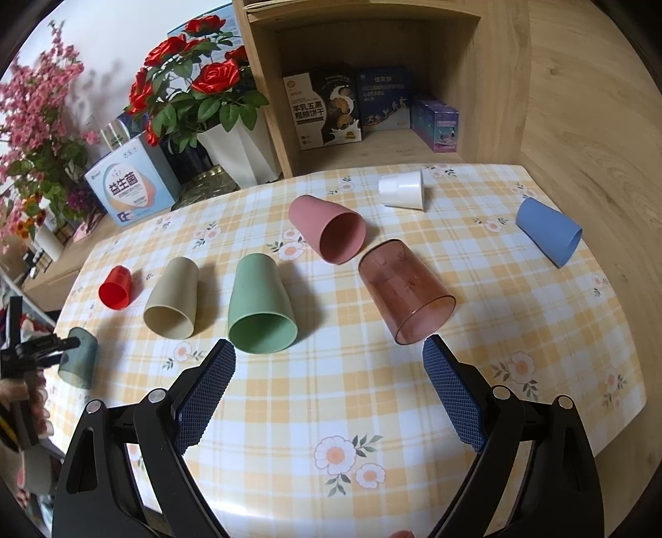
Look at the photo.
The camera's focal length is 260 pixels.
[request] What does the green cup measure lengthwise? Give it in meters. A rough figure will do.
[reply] 0.12 metres
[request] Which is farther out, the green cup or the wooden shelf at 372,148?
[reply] the wooden shelf
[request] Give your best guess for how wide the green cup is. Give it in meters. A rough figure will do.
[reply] 0.06 metres
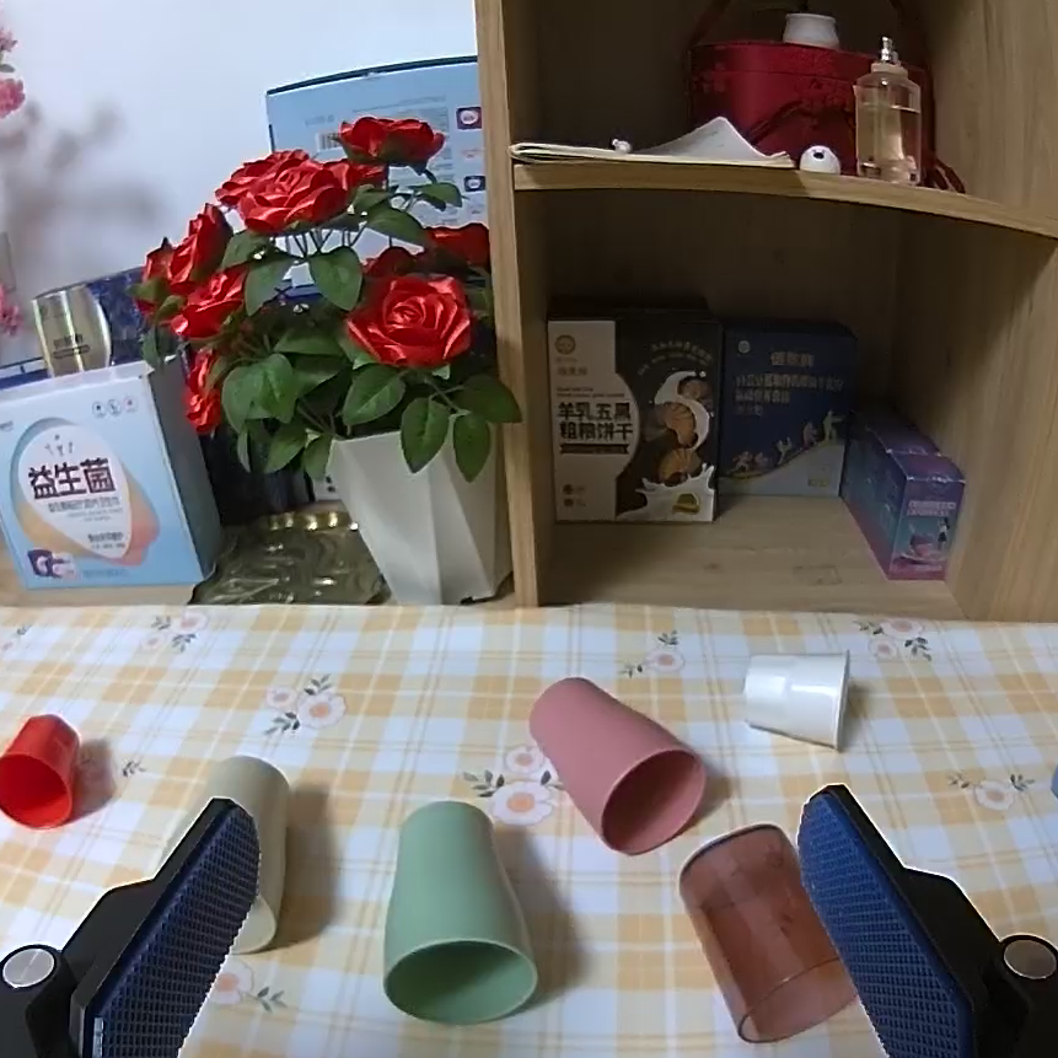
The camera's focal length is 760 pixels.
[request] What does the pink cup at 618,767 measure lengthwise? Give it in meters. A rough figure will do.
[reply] 0.12 metres
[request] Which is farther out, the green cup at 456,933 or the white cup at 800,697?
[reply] the white cup
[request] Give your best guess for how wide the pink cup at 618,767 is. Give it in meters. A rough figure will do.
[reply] 0.06 metres
